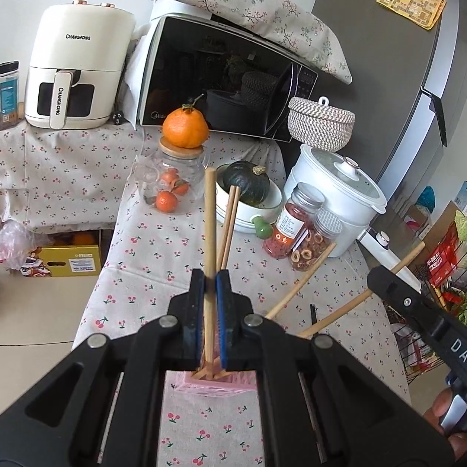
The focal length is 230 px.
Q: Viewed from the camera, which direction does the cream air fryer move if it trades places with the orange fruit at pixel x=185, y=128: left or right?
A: right
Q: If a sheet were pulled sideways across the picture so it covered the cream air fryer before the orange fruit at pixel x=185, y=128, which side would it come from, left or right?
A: left
